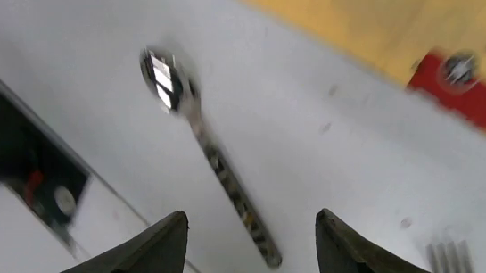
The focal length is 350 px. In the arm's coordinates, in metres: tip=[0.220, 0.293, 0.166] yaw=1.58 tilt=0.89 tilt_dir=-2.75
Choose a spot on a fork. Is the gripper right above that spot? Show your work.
Fork: at (448, 258)
Where the gripper would land: (330, 186)
Error right in the picture ≈ 0.081 m
Error up in the picture ≈ -0.048 m
Picture right, in the arm's axes = (cos(yaw), sin(yaw)) = (cos(1.58), sin(1.58)) = (-0.009, 1.000)
Picture up, in the arm's axes = (-sin(yaw), cos(yaw)) = (-1.000, -0.009)
Move = error right × picture right + error up × picture up = 0.081 × (-0.009, 1.000) + (-0.048) × (-1.000, -0.009) = (0.047, 0.081) m
Target = tip + move = (0.220, 0.293) + (0.047, 0.081) = (0.267, 0.374) m
Length of the move = √(0.047² + 0.081²) = 0.094 m
Lined up (within 0.02 m)? 0.094 ≥ 0.02, so no
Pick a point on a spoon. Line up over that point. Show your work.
Spoon: at (168, 82)
Where the gripper would land: (330, 186)
Error right in the picture ≈ -0.129 m
Error up in the picture ≈ 0.085 m
Picture right, in the arm's axes = (cos(yaw), sin(yaw)) = (cos(1.58), sin(1.58)) = (-0.009, 1.000)
Picture up, in the arm's axes = (-sin(yaw), cos(yaw)) = (-1.000, -0.009)
Move = error right × picture right + error up × picture up = -0.129 × (-0.009, 1.000) + 0.085 × (-1.000, -0.009) = (-0.084, -0.130) m
Target = tip + move = (0.220, 0.293) + (-0.084, -0.130) = (0.136, 0.163) m
Length of the move = √((-0.084)² + (-0.130)²) = 0.155 m
Already lined up (within 0.02 m)? 0.155 ≥ 0.02, so no
